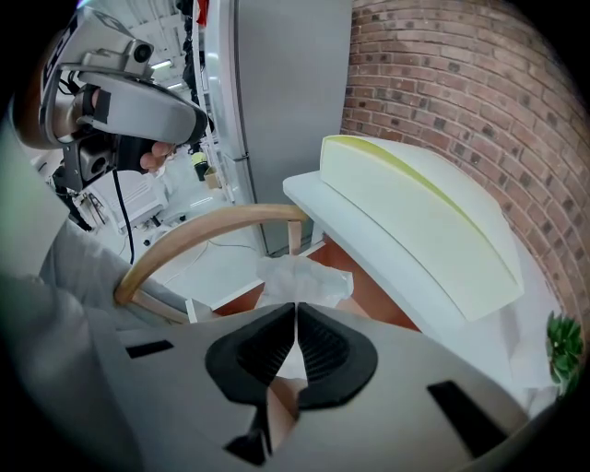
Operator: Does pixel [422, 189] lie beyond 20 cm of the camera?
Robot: Nope.
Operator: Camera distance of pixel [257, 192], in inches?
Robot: Depth: 24.1 in.
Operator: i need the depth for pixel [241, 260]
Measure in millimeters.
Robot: Roughly 959 mm from the viewpoint.
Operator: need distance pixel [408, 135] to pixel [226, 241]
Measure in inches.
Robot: I get 51.8 in.
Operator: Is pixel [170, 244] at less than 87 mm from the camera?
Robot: Nope.
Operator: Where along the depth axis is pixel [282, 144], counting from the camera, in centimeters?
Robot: Looks like 52.8 cm.
